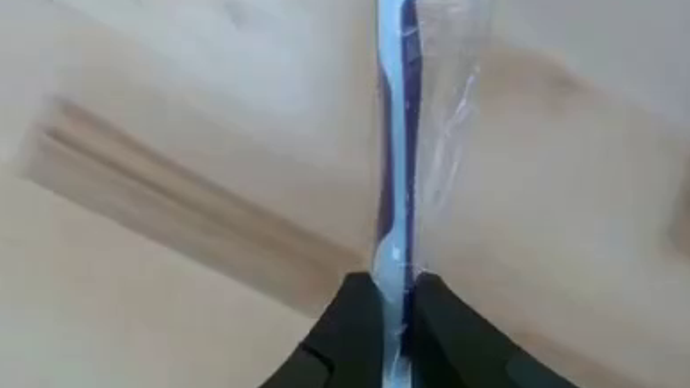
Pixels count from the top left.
**Question:** How far is the point at (411, 34) from where the picture was taken, in cm?
**Answer:** 15 cm.

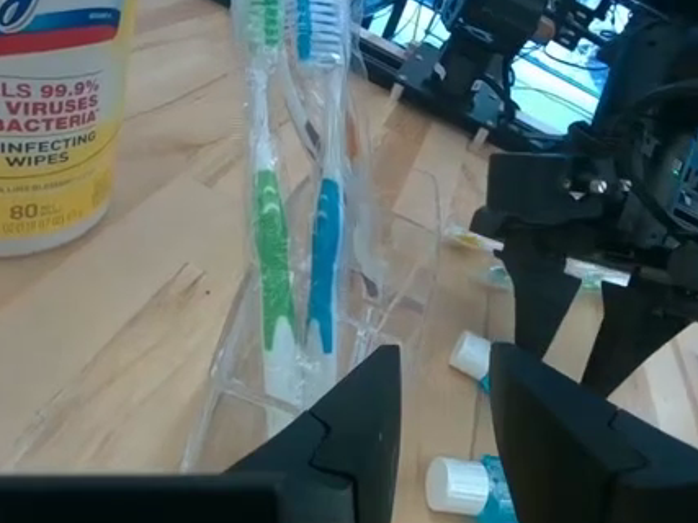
**Question:** How far is the point at (164, 58) from where the picture was taken, in cm?
**Answer:** 47 cm.

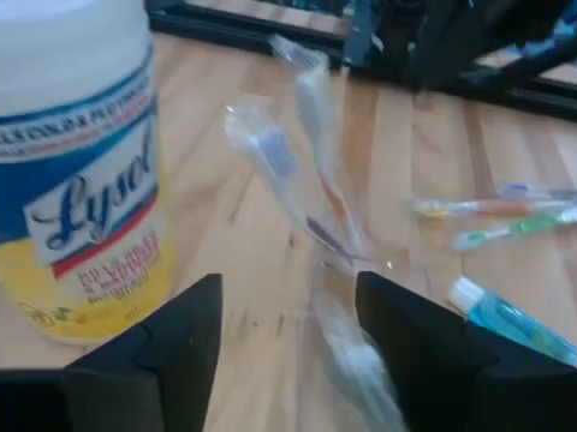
**Question:** How far is the point at (12, 311) from where the picture was taken, in cm?
**Answer:** 26 cm.

